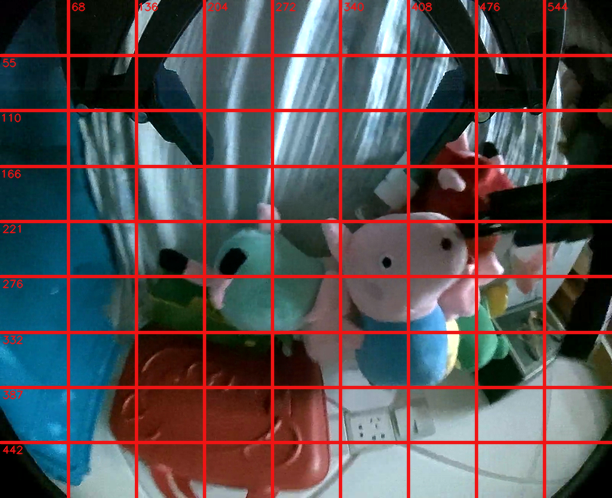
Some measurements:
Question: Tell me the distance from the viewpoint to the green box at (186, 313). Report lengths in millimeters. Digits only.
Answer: 230

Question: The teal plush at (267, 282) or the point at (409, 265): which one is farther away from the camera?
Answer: teal plush at (267, 282)

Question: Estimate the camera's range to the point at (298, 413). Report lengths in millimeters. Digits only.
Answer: 214

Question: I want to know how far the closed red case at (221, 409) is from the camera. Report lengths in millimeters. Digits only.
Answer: 201

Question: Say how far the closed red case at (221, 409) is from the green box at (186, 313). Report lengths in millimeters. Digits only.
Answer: 119

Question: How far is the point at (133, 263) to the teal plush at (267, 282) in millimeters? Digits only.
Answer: 199

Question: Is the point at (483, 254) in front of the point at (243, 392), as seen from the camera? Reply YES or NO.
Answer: YES

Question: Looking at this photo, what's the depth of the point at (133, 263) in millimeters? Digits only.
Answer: 237

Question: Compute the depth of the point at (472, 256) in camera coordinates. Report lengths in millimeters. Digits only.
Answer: 176

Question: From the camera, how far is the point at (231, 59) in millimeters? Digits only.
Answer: 156

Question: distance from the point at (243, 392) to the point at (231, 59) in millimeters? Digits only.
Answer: 344

